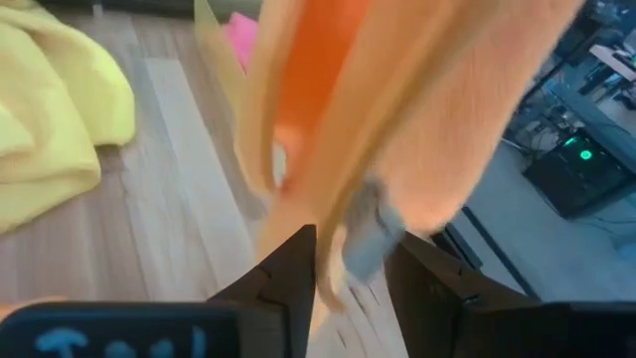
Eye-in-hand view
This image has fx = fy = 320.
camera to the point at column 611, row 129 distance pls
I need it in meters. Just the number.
2.175
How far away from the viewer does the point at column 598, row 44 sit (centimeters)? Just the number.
248.3
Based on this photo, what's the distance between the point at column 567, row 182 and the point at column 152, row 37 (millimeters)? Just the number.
2721
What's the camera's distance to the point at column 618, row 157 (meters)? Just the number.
2.070
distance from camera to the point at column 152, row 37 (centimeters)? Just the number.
45.5
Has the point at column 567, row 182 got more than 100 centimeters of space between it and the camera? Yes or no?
Yes
